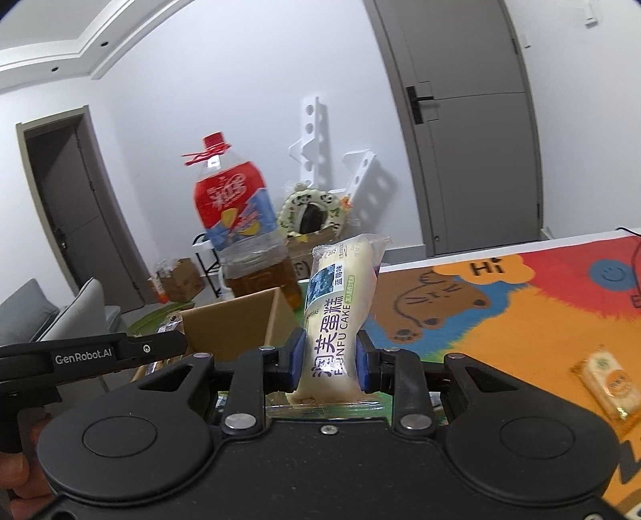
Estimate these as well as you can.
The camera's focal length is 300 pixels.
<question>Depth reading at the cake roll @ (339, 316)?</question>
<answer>0.4 feet</answer>
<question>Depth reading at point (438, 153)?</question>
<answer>5.3 feet</answer>
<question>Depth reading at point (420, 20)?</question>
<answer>4.0 feet</answer>
